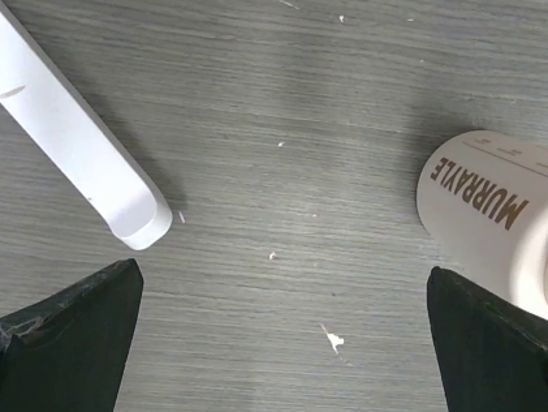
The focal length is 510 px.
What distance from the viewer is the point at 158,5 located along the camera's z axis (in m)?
0.261

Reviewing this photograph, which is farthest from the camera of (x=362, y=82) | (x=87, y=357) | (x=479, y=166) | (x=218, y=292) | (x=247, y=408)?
(x=247, y=408)

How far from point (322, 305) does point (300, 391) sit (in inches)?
2.46

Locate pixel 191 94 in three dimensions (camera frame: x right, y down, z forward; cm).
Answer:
(-4.3, -5.9, 27.4)

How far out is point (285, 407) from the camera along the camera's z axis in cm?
32.9

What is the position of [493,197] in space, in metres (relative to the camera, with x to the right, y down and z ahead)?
(0.089, -0.003, 0.203)

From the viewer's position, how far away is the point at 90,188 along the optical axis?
0.263 m

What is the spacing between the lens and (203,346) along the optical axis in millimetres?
315

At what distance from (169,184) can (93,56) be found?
0.077 m

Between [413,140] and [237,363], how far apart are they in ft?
0.565

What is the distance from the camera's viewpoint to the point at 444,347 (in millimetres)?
132

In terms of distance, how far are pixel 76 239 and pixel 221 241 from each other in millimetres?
83

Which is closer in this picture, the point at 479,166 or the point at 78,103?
the point at 479,166

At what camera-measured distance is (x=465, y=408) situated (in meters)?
0.116

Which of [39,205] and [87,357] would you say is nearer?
[87,357]

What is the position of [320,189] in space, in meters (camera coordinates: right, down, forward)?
(0.027, -0.009, 0.290)

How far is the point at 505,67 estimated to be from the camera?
0.902 feet

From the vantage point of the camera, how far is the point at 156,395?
0.323 meters

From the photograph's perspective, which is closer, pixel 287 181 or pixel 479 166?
pixel 479 166

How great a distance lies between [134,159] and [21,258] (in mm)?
90

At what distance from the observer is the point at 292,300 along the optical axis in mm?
308

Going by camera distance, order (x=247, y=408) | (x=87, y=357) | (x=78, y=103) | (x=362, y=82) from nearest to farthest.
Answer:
1. (x=87, y=357)
2. (x=78, y=103)
3. (x=362, y=82)
4. (x=247, y=408)

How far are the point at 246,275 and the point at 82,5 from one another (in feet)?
0.553
